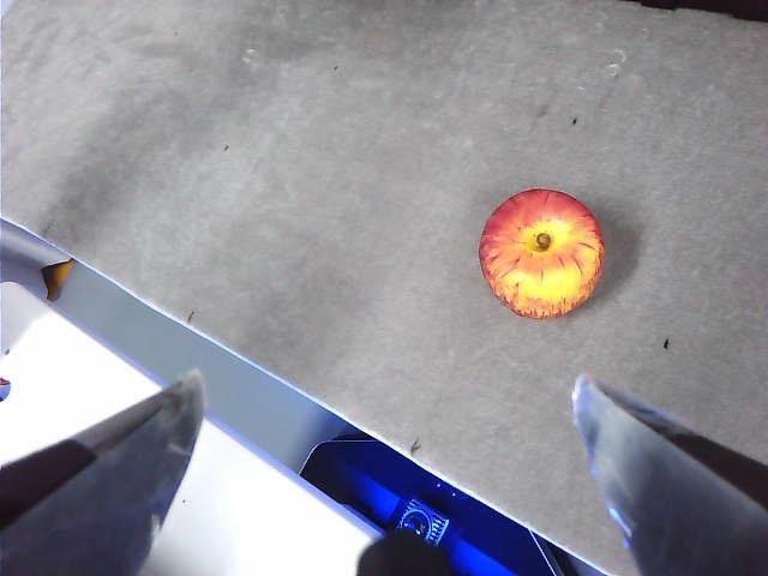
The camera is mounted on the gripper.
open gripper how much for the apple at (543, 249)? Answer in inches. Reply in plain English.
To fit around the apple at (543, 249), the fingers should spread 2.6 inches.
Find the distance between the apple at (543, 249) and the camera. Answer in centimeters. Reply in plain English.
The estimated depth of the apple at (543, 249) from the camera is 29.9 centimeters.
